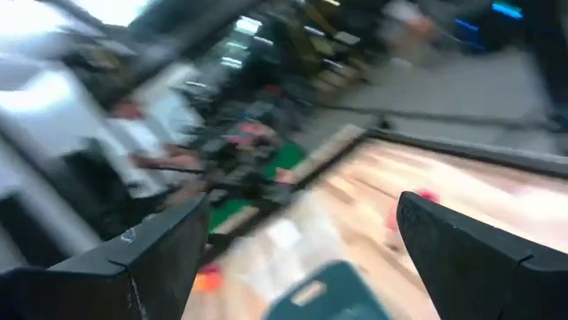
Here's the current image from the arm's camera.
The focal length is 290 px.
Operator: please estimate depth for point column 361, row 68
A: 413 centimetres
B: 1641 centimetres
C: 823 centimetres
Robot: A: 413 centimetres
Operator: what is distance of point column 266, row 212 to the camera
A: 81 centimetres
B: 132 centimetres
C: 50 centimetres
D: 215 centimetres
Robot: A: 81 centimetres
Operator: What is the depth value of point column 194, row 287?
A: 241 centimetres
B: 72 centimetres
C: 132 centimetres
Robot: B: 72 centimetres
Operator: How far apart are point column 83, row 47 and point column 157, row 28 in real space, point to point?
A: 86 centimetres
B: 55 centimetres
C: 35 centimetres
Robot: A: 86 centimetres
Operator: Verify: point column 83, row 47 has smaller depth from the camera than point column 464, row 116.
A: Yes
B: No
Robot: B: No
Operator: From where this photo was taken, how far away is point column 69, row 77?
A: 332 centimetres
B: 1188 centimetres
C: 628 centimetres
Robot: A: 332 centimetres
Operator: Looking at this photo, what's the depth of point column 157, row 28?
A: 556 centimetres
B: 873 centimetres
C: 225 centimetres
D: 354 centimetres
Robot: D: 354 centimetres
